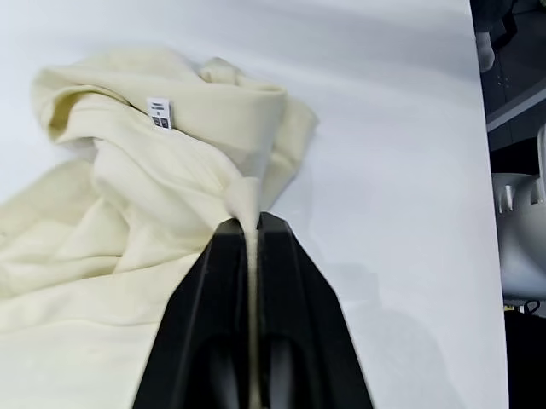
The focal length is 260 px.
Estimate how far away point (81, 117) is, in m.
0.14
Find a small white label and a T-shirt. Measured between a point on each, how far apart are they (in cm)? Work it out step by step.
Small white label: pixel (159, 112), depth ≈ 13.4 cm
T-shirt: pixel (154, 196), depth ≈ 11.5 cm
Offset across the image ≈ 4.6 cm
Depth offset = 13.4 − 11.5 = 1.9 cm
Straight-line distance = √(offset across the image² + depth offset²) = √(4.6² + 1.9²) = 5.0 cm
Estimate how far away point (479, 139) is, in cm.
22.5
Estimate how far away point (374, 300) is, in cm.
16.8
